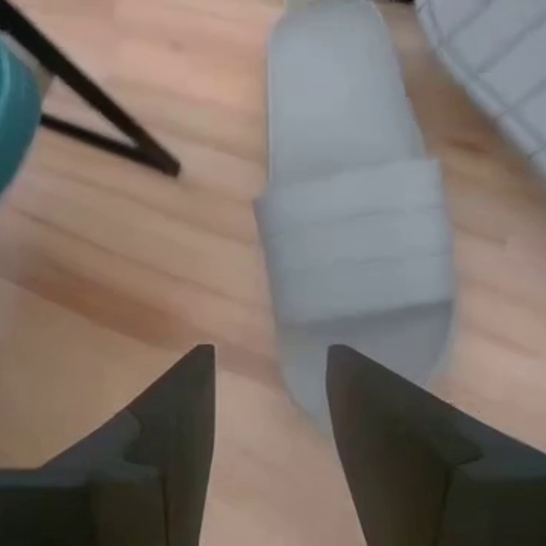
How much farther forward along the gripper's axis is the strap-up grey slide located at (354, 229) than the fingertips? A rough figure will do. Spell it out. fourteen centimetres
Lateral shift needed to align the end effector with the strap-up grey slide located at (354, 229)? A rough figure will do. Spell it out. right by five centimetres
